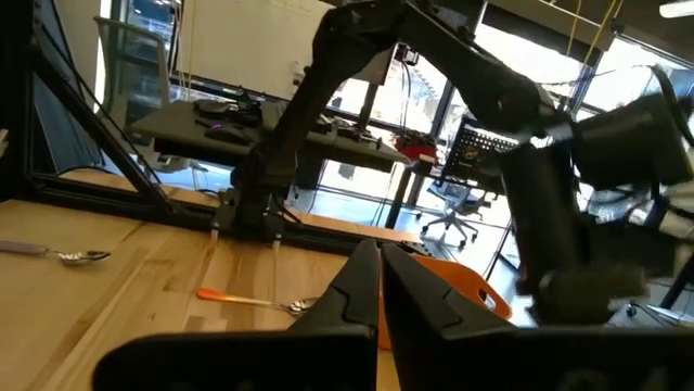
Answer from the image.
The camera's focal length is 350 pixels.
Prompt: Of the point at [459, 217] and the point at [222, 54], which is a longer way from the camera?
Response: Probably the point at [459, 217].

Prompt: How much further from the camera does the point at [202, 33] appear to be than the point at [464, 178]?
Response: The point at [202, 33] is farther by 0.36 meters.

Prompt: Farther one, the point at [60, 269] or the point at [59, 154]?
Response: The farther one is the point at [59, 154].

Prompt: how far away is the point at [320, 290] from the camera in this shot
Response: It's roughly 0.55 meters from the lens.

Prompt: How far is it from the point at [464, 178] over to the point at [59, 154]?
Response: Roughly 2.45 meters in a straight line.

